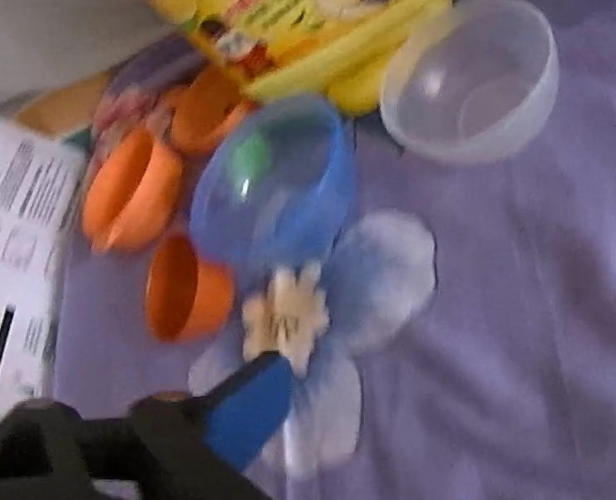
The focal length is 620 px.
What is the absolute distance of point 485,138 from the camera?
0.851 feet

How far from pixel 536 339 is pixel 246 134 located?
8.52 inches

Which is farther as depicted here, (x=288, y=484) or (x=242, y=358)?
(x=242, y=358)

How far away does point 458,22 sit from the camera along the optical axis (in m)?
0.299

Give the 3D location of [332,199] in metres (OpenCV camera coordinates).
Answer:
(0.012, -0.025, 0.308)

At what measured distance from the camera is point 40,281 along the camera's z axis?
572mm

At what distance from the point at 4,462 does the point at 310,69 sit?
1.075 ft

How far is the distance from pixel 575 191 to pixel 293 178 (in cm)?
18.4

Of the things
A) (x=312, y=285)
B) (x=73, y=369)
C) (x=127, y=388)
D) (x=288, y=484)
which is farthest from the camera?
(x=73, y=369)

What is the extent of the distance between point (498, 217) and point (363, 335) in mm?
86

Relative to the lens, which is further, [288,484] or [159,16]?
[159,16]

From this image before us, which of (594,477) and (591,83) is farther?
(591,83)

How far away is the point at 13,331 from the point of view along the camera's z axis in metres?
0.532

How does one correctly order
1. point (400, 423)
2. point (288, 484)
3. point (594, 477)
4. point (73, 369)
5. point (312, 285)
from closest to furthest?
point (594, 477) < point (400, 423) < point (288, 484) < point (312, 285) < point (73, 369)

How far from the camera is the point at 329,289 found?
0.324 meters

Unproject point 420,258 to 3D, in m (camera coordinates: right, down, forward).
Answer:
(0.054, 0.004, 0.295)

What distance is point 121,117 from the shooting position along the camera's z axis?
1.876ft

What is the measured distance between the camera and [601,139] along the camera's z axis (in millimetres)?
255

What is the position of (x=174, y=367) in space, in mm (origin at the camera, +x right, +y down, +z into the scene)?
(-87, 74, 383)

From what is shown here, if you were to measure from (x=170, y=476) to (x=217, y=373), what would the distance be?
0.286m

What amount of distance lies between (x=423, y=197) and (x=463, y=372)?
0.323 feet

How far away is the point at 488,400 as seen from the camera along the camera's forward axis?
0.782ft

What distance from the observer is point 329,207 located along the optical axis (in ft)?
1.017
